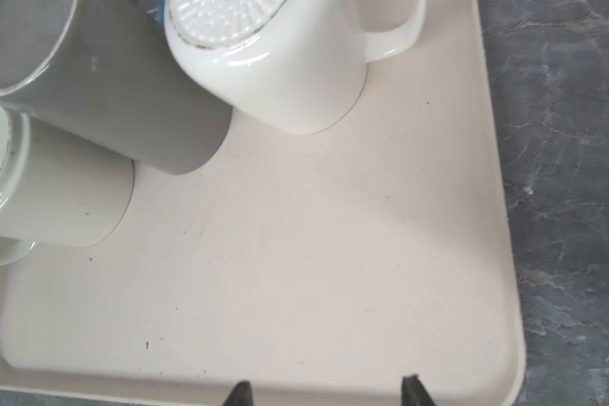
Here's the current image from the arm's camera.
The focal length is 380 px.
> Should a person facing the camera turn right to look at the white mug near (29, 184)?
yes
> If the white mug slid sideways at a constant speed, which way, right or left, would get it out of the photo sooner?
left
